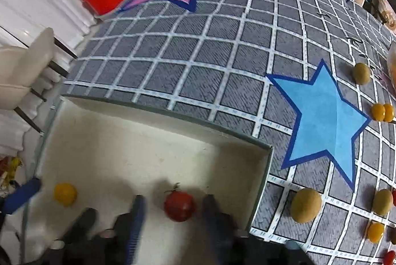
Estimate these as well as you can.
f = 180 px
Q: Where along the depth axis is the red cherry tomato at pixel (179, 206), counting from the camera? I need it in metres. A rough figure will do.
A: 0.12 metres.
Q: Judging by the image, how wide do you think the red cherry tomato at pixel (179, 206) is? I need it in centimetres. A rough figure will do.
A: 2 centimetres.
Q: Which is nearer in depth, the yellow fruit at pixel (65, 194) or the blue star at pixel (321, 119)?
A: The blue star.
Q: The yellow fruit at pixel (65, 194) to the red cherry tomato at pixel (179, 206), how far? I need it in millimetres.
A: 116 millimetres.
